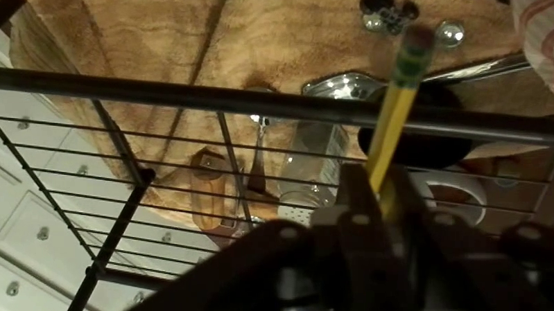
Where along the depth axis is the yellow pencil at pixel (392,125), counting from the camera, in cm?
approx. 14.0 cm
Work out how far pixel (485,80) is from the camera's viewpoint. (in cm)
approx. 40.5 cm
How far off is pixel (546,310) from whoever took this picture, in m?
approx. 0.089 m
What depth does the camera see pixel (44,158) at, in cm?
approx. 162.7 cm
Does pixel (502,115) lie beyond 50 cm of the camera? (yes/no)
no
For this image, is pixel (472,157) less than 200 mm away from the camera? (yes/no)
no
